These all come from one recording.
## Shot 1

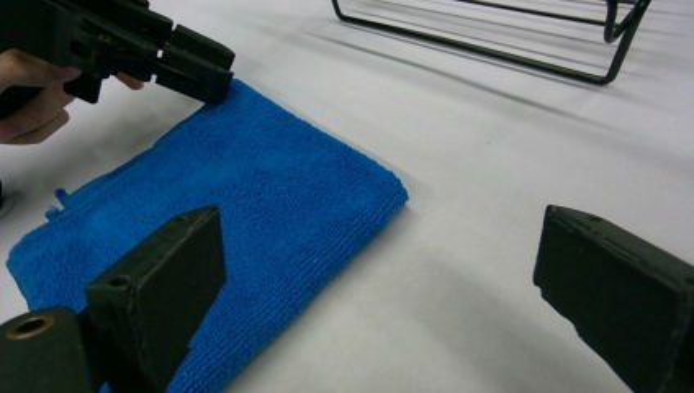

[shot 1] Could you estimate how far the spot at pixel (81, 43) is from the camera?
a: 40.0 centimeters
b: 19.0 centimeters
b: 19.0 centimeters
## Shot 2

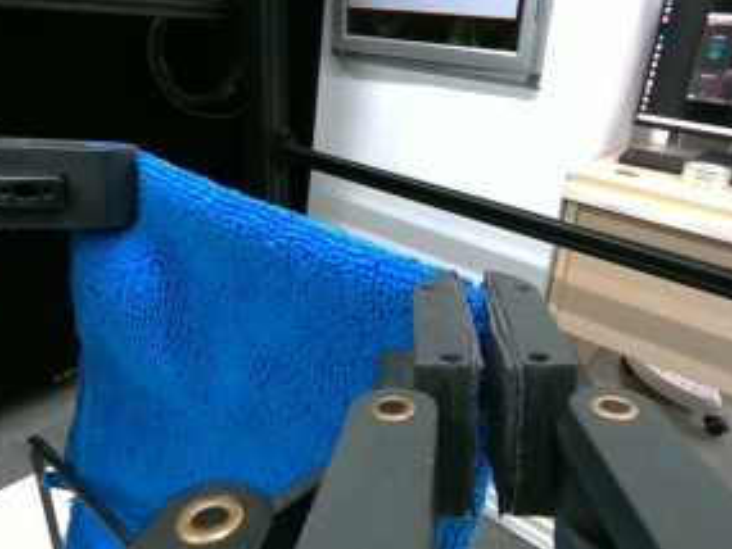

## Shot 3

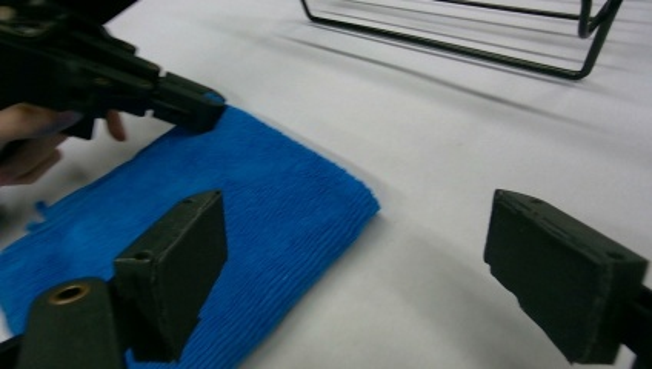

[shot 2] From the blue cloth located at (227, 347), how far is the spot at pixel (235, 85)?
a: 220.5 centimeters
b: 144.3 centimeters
b: 144.3 centimeters
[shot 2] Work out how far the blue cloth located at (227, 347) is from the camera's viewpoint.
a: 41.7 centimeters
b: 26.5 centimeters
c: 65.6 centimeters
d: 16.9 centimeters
d: 16.9 centimeters
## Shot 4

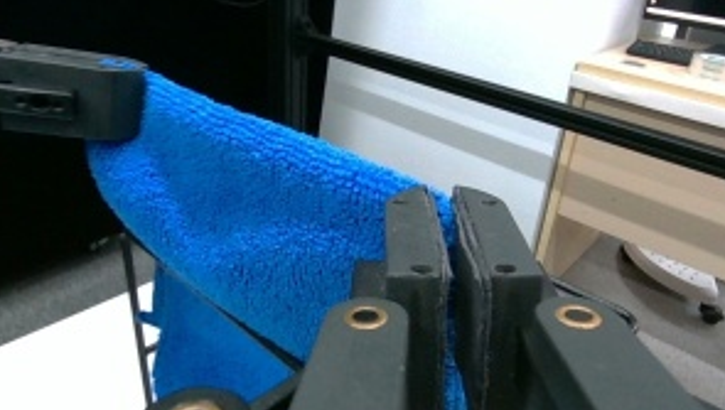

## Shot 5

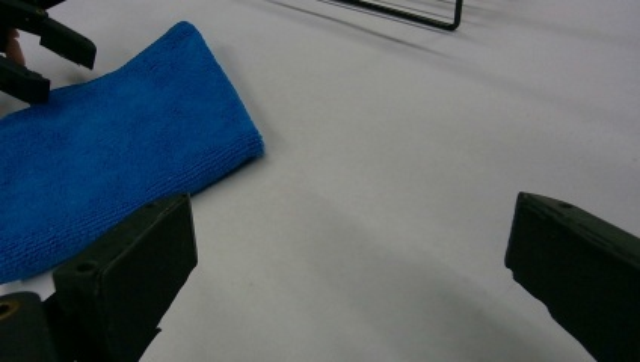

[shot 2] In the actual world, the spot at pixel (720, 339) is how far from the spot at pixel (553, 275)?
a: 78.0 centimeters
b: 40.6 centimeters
b: 40.6 centimeters
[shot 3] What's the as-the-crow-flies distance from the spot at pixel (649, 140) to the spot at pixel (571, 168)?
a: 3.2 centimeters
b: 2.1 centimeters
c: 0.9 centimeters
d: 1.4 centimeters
a: 3.2 centimeters
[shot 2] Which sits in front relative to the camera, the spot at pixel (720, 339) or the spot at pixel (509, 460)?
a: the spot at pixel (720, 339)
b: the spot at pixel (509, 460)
b: the spot at pixel (509, 460)
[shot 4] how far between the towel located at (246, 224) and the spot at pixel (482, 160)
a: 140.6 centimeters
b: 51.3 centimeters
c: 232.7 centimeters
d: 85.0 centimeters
a: 140.6 centimeters
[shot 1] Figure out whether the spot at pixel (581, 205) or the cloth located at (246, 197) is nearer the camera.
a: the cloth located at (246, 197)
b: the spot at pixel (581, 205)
b: the spot at pixel (581, 205)
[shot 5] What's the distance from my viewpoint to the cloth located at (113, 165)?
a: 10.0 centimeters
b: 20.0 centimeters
b: 20.0 centimeters
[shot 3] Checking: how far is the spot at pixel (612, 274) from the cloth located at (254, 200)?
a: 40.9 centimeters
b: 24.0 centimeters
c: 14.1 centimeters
c: 14.1 centimeters
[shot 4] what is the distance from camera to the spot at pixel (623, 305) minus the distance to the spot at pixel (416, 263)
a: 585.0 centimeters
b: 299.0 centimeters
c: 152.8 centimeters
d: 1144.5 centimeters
c: 152.8 centimeters
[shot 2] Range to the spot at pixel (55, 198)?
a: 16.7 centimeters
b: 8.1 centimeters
a: 16.7 centimeters
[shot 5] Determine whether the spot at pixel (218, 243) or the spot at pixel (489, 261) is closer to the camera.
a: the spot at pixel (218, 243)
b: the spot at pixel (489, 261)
b: the spot at pixel (489, 261)
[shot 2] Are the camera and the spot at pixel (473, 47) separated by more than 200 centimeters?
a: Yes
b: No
b: No
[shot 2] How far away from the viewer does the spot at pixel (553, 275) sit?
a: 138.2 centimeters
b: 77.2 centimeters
a: 138.2 centimeters
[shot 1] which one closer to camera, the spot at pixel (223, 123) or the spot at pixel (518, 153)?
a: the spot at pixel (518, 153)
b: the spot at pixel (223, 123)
a: the spot at pixel (518, 153)
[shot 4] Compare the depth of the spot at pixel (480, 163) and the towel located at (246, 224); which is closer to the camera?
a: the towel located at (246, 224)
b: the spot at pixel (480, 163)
a: the towel located at (246, 224)
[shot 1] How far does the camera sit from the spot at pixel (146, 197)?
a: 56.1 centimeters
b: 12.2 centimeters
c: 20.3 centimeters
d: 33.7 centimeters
c: 20.3 centimeters
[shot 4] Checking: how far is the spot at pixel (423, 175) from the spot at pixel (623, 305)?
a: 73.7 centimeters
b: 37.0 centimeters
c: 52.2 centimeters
a: 73.7 centimeters
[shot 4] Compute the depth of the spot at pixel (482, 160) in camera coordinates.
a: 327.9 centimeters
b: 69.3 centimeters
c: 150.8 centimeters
c: 150.8 centimeters
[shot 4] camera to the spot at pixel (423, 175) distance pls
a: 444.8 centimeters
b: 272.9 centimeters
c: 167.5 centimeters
c: 167.5 centimeters
